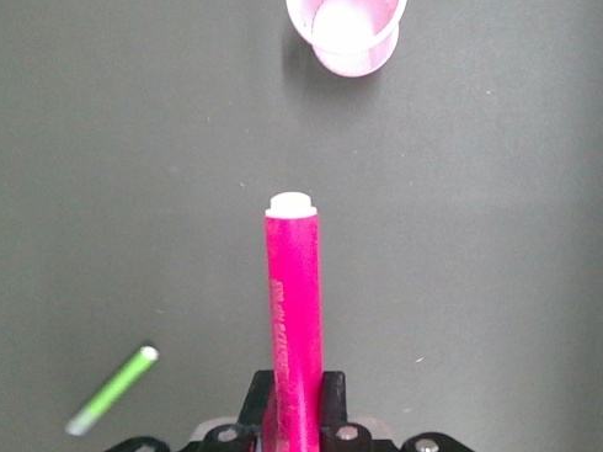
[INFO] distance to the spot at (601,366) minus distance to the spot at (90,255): -8cm
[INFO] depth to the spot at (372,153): 45cm
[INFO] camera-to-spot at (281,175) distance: 47cm
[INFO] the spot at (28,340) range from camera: 53cm
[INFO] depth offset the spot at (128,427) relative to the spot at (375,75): 7cm
